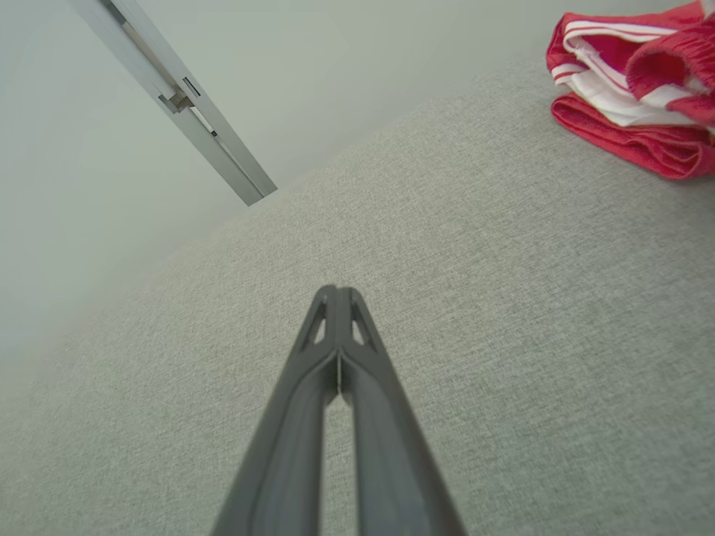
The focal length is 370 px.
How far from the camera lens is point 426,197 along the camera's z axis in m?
0.262

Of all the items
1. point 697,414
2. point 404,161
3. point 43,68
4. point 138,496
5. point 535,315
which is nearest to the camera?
point 697,414

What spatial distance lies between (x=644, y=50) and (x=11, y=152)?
83.2 cm

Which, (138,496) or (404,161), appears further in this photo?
(404,161)

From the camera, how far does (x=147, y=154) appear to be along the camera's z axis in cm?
63.9

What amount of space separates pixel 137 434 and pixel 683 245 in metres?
0.326

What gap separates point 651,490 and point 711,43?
0.594 ft

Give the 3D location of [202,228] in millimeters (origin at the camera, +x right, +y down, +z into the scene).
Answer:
(-329, -83, 757)

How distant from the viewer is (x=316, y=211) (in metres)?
0.325

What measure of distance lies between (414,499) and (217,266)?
32.5 centimetres

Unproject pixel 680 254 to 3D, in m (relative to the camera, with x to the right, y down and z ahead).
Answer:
(0.136, -0.006, 0.162)

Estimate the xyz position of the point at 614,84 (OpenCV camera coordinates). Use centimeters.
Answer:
(14.5, -10.4, 21.5)

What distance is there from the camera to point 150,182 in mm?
671

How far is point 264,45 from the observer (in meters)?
0.572

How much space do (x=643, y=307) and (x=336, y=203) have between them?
221 millimetres

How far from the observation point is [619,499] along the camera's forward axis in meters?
0.123

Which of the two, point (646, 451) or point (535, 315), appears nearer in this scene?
point (646, 451)

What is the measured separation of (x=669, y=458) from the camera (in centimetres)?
12.4

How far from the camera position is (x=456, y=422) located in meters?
0.159

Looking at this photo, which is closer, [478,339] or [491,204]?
[478,339]

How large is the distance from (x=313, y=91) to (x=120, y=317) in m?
0.479

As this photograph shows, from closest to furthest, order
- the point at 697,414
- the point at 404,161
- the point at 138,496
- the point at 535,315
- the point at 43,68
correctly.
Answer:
the point at 697,414 → the point at 535,315 → the point at 138,496 → the point at 404,161 → the point at 43,68

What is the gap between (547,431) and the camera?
14.4cm
